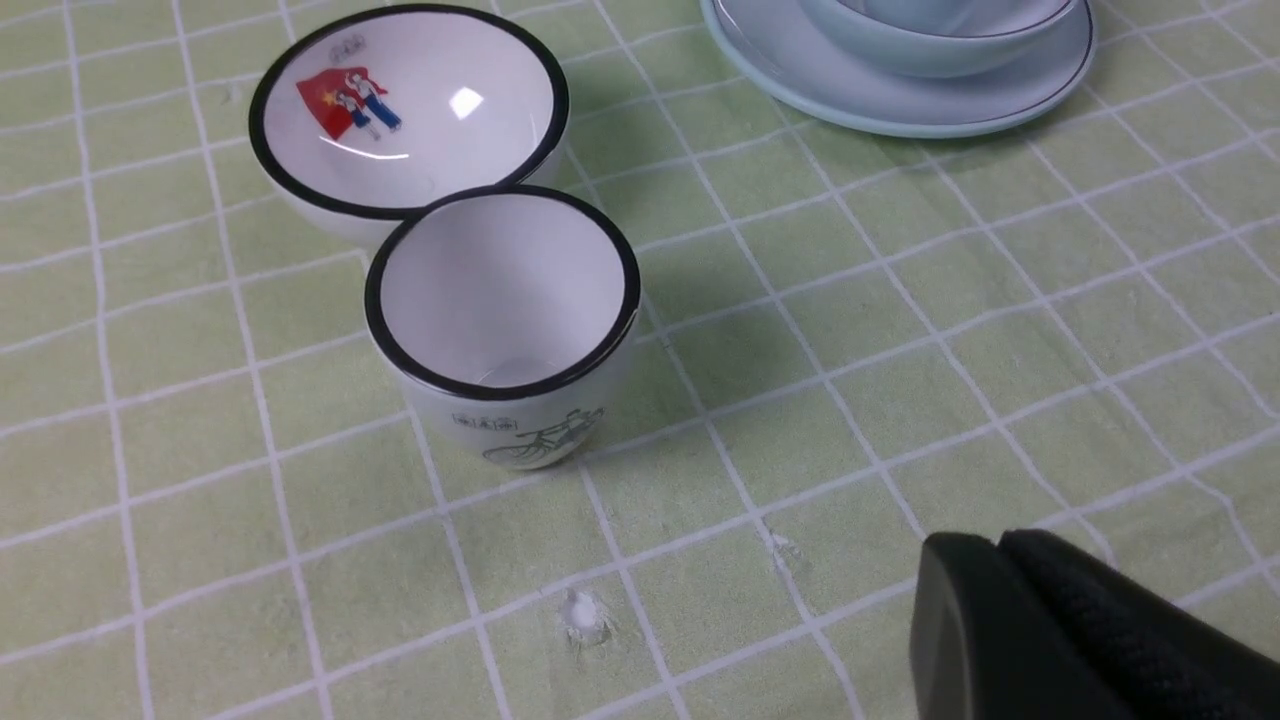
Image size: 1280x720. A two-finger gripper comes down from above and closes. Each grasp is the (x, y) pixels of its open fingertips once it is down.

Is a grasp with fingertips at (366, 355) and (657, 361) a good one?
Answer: Yes

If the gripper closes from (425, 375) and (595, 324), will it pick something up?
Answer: No

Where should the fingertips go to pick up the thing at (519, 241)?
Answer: [[371, 384], [656, 337]]

